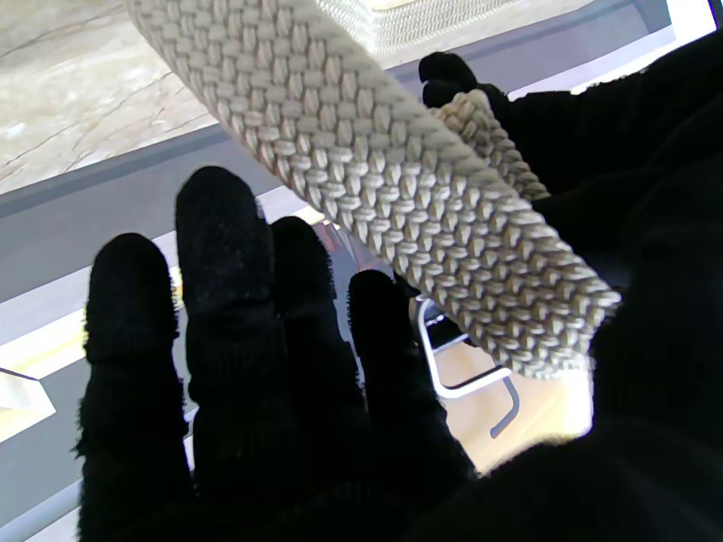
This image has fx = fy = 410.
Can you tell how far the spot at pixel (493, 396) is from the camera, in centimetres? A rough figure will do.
Maybe 50 centimetres.
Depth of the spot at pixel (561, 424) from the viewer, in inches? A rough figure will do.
That's 21 inches.
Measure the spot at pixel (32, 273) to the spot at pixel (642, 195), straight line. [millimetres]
Around 411 millimetres, point to point.
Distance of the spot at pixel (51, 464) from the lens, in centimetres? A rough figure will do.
Depth: 31 centimetres.
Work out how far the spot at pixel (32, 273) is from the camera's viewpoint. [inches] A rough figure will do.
Somewhere near 13 inches.
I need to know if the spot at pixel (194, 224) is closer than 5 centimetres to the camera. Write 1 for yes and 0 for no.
0
